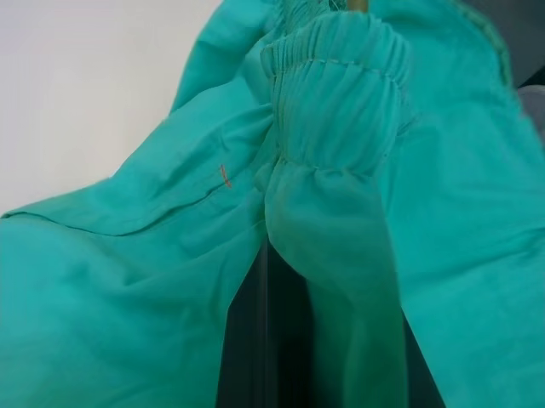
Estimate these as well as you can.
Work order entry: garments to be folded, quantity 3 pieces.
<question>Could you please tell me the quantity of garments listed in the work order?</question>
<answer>3 pieces</answer>
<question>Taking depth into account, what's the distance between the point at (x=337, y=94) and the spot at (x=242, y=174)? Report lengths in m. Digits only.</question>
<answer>0.070</answer>
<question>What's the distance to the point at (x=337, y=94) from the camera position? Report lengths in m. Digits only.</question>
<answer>0.068</answer>
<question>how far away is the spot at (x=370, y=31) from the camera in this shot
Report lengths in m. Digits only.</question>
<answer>0.065</answer>
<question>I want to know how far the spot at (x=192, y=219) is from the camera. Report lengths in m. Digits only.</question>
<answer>0.128</answer>
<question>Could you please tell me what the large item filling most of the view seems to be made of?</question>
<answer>It seems to be made of a thin, woven fabric.</answer>
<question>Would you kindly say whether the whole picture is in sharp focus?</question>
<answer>No, the picture is rather soft, and parts of it are blurry.</answer>
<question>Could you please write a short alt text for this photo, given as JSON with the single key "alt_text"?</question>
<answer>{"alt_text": "Close-up of teal fabric with a gathered, elasticated section, with dark gripper fingers at the bottom edge."}</answer>
